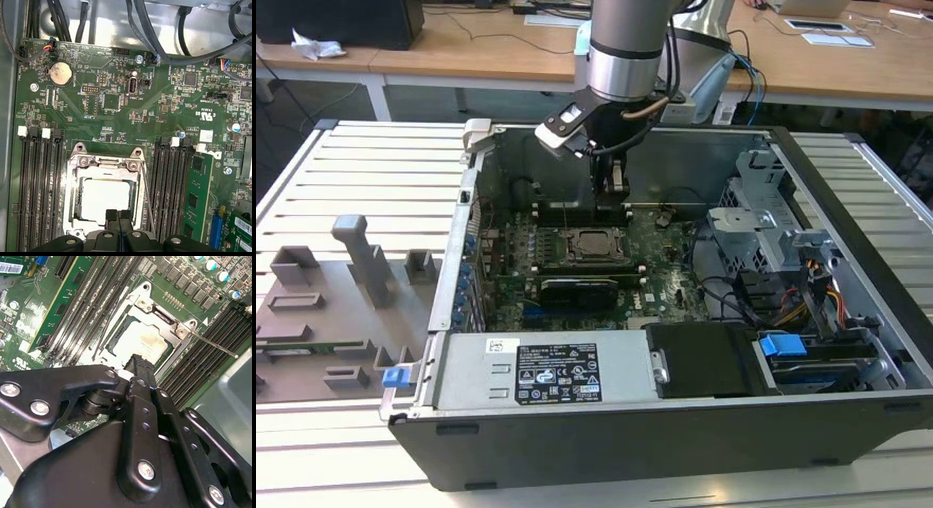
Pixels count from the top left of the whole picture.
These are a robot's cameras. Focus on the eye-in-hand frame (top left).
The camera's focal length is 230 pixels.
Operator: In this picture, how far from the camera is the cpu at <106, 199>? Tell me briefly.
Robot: Approximately 208 mm.
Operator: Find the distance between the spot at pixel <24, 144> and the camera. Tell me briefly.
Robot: Looks like 198 mm.
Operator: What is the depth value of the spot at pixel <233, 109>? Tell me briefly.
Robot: Close to 233 mm.
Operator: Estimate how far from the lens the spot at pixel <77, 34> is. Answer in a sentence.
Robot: The depth is 219 mm.
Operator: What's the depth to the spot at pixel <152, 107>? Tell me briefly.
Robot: 220 mm.
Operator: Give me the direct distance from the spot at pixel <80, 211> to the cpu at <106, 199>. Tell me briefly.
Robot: Around 27 mm.
